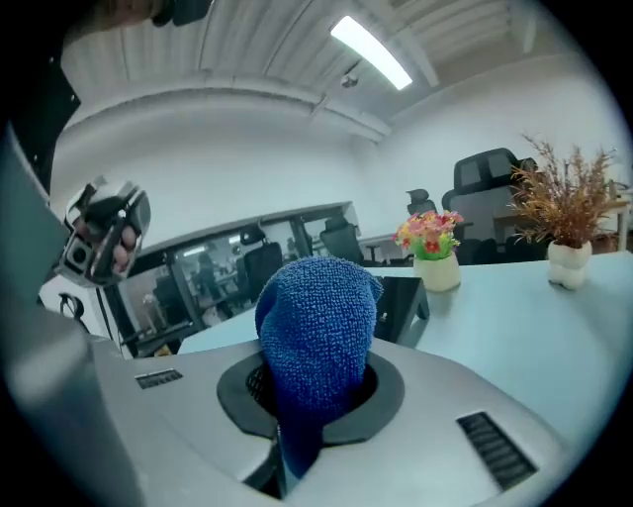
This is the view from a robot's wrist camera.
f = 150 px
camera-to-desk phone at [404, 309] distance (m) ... 0.2
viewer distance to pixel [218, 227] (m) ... 1.6
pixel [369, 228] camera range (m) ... 3.1
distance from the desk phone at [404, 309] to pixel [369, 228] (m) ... 3.1
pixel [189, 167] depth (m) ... 1.4
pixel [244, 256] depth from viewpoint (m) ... 1.4
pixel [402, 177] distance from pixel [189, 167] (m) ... 3.6
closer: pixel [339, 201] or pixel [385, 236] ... pixel [385, 236]
